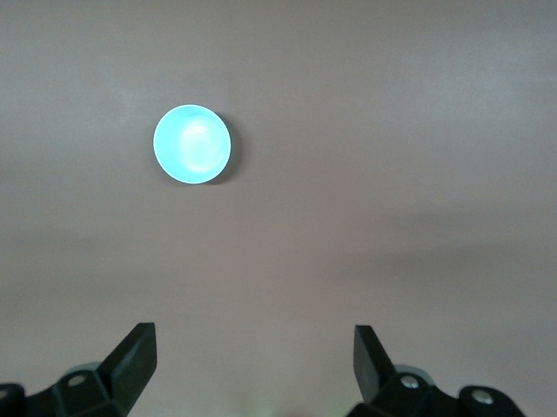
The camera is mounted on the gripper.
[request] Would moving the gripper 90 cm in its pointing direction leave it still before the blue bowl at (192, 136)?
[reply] no
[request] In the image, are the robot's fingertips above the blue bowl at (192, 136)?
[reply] no
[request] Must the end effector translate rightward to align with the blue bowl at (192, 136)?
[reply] no
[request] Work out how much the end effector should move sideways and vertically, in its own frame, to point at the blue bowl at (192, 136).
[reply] 12.9 cm to the left / 13.4 cm up
